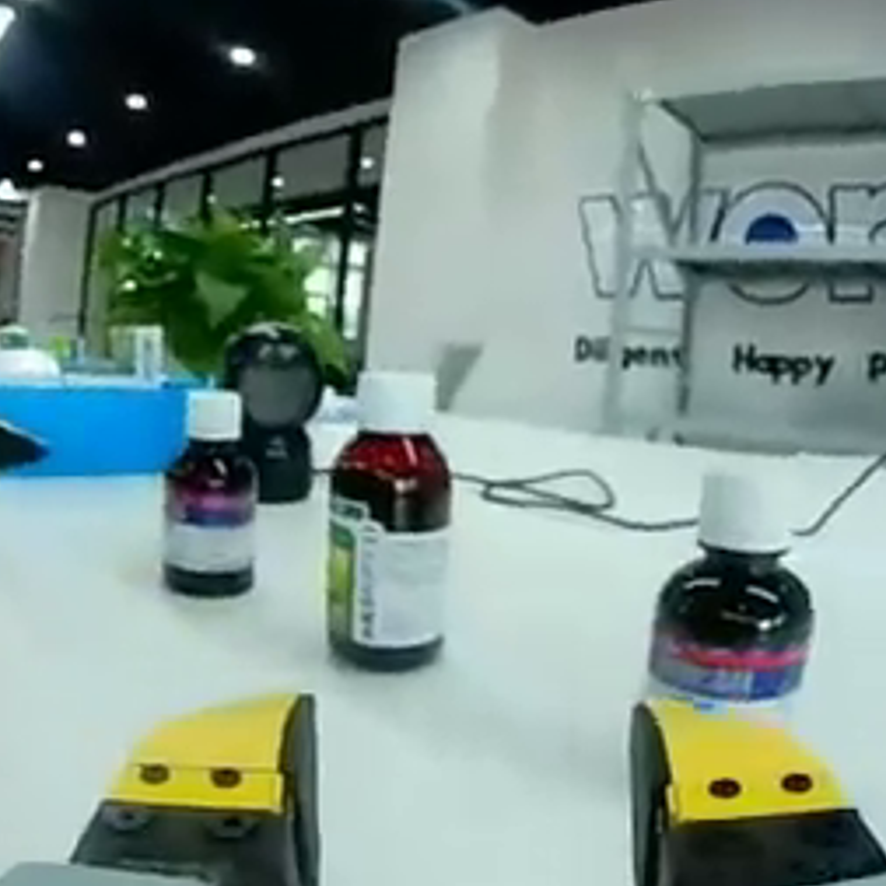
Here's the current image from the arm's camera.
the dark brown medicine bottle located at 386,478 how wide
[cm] 4.5cm
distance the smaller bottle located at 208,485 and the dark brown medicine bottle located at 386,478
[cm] 11.1cm
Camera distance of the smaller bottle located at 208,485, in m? 0.323m
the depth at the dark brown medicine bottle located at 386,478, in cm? 26.7cm
